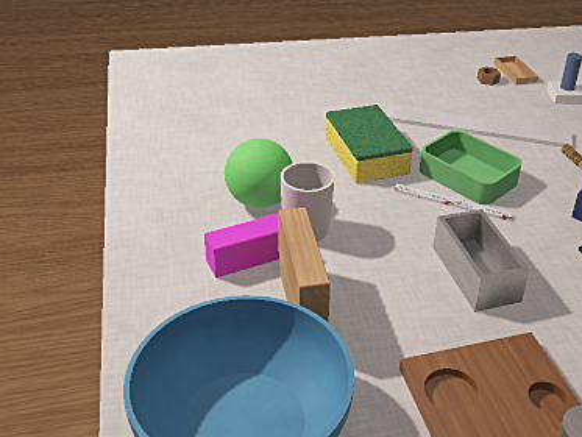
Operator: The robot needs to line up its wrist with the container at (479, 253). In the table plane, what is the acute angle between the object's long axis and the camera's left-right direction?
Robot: roughly 75°
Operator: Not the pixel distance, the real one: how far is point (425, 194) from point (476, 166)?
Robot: roughly 82 millimeters
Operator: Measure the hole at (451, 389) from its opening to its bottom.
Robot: roughly 7 millimeters
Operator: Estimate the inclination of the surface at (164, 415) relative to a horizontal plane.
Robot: roughly 39°
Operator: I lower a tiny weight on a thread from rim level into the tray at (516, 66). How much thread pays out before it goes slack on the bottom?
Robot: roughly 8 millimeters
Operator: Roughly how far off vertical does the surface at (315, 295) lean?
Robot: roughly 0°
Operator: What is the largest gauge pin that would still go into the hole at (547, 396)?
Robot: roughly 28 millimeters
